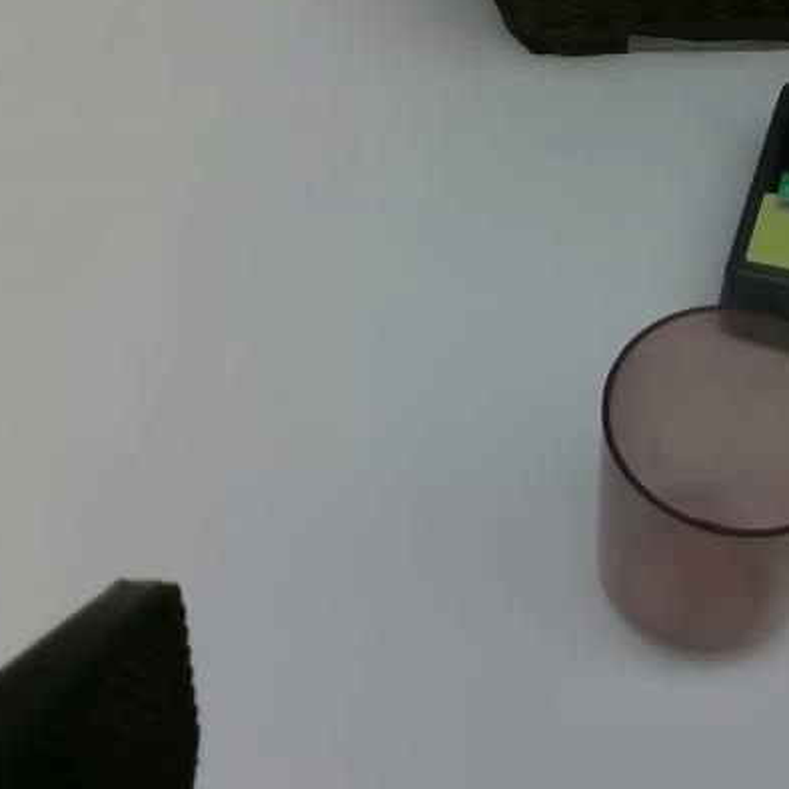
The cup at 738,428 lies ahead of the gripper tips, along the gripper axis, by 0.217 metres.
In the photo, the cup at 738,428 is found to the right of the gripper.
